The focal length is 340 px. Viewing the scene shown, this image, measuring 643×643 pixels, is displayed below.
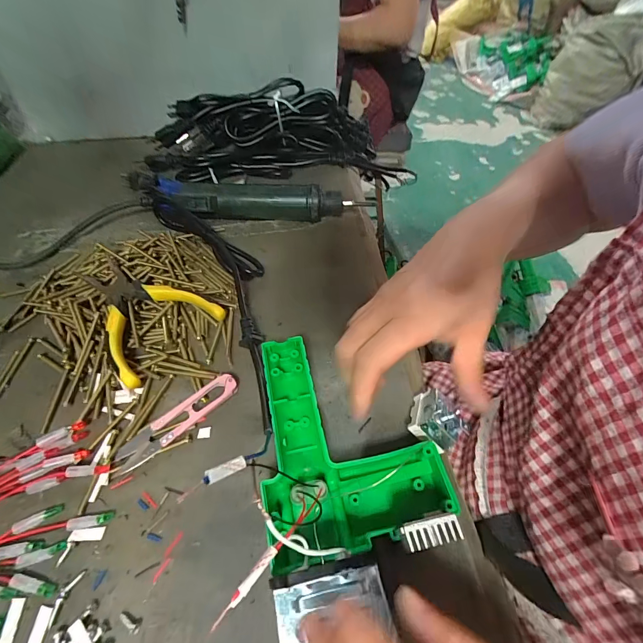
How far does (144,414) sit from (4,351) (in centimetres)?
15.6

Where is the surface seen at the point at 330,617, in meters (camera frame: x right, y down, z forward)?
(0.004, 0.124, 0.143)

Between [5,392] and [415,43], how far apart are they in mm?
1092

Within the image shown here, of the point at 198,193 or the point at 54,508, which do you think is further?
the point at 198,193

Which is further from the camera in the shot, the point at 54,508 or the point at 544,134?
the point at 544,134

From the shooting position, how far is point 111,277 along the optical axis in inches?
13.34

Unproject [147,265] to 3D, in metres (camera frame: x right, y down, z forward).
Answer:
(-0.178, -0.058, 0.349)

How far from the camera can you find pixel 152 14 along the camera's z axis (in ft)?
1.493

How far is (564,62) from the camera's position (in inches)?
74.48

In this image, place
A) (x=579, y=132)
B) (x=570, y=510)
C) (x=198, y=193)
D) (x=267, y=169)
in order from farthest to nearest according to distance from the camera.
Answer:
(x=267, y=169), (x=198, y=193), (x=579, y=132), (x=570, y=510)

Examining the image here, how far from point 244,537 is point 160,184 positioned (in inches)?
14.75

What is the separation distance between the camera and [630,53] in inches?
69.56

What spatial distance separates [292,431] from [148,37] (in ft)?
1.961

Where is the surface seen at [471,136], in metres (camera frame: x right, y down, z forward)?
(0.904, -1.116, 2.064)

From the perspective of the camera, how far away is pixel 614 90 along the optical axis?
1.794 meters

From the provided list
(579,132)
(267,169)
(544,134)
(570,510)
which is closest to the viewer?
(570,510)

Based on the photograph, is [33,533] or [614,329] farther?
[33,533]

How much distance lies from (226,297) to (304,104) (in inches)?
12.50

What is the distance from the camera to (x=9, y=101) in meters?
0.486

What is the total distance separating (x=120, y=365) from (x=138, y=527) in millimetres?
117

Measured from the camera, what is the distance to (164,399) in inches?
10.94

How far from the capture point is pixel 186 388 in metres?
0.286

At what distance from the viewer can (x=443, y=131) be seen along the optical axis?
6.945 feet
